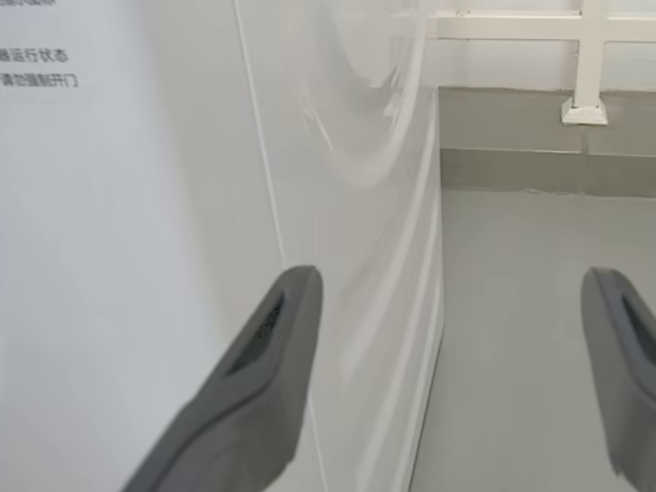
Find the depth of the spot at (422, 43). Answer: Close to 21.5 in.
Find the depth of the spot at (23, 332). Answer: Close to 9.4 in.
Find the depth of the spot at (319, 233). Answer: Close to 11.9 in.
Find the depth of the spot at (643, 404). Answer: Close to 3.0 in.
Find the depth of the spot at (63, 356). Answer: Close to 9.5 in.
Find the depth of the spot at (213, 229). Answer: Close to 8.2 in.
